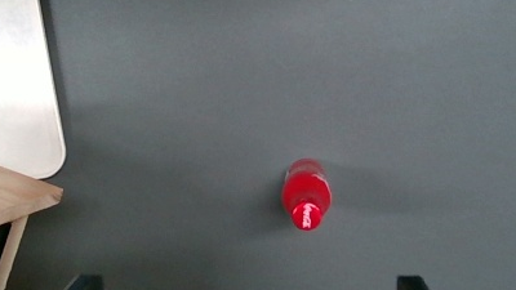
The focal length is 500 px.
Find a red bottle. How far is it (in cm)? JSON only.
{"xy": [308, 195], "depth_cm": 47.5}
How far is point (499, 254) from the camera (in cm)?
63.9
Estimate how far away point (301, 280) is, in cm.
64.9
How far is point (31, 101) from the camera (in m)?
0.64
